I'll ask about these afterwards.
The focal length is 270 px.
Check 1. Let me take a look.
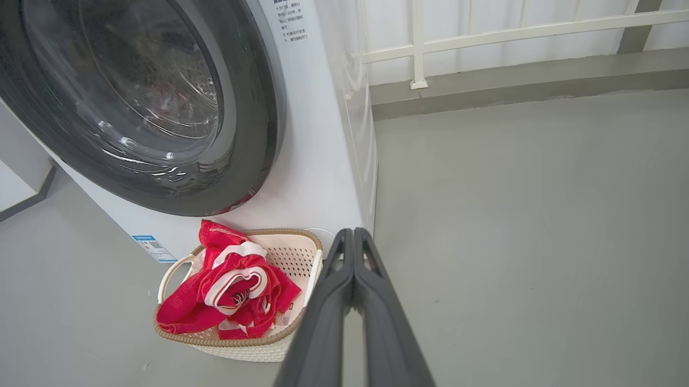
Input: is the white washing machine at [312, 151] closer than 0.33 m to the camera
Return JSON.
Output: {"estimate": false}
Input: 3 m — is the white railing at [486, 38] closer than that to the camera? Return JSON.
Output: {"estimate": true}
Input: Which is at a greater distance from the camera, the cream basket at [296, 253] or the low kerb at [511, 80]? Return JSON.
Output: {"estimate": "low kerb"}
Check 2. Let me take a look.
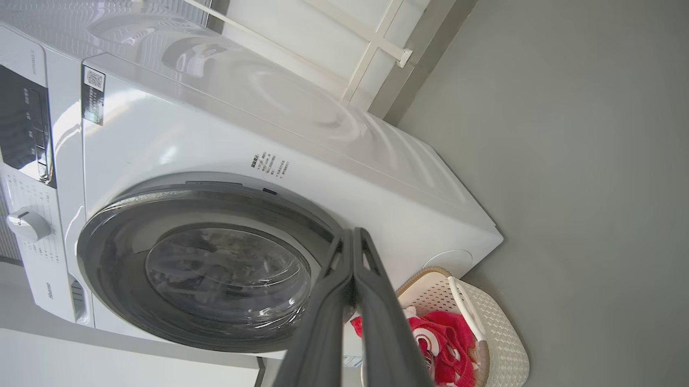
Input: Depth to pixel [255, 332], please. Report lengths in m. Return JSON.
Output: {"estimate_m": 0.630}
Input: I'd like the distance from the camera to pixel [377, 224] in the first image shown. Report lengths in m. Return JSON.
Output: {"estimate_m": 0.754}
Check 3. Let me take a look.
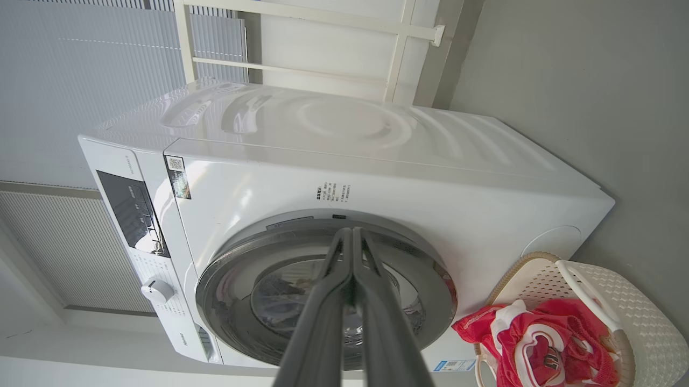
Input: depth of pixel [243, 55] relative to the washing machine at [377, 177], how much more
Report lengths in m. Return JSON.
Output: {"estimate_m": 0.807}
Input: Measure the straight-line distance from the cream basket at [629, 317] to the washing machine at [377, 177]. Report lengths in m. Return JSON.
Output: {"estimate_m": 0.384}
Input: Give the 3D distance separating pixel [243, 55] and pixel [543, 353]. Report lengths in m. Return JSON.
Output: {"estimate_m": 1.479}
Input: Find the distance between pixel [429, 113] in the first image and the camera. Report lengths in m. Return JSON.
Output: {"estimate_m": 1.209}
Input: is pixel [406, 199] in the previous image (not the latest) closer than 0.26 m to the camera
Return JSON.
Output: {"estimate": false}
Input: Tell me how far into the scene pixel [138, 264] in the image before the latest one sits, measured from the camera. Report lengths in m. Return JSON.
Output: {"estimate_m": 0.469}
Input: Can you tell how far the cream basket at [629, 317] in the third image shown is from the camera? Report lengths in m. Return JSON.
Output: {"estimate_m": 0.324}
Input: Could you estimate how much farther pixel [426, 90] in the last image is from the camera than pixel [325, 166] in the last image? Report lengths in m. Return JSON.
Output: {"estimate_m": 0.822}
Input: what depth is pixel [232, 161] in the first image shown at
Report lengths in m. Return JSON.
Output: {"estimate_m": 0.435}
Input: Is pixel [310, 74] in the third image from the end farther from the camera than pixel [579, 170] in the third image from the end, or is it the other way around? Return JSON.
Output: {"estimate": "pixel [579, 170] in the third image from the end"}
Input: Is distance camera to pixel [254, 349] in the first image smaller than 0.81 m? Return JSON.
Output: {"estimate": true}
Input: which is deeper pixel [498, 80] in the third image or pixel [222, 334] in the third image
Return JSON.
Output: {"estimate": "pixel [498, 80] in the third image"}
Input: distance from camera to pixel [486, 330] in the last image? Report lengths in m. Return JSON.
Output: {"estimate_m": 0.549}
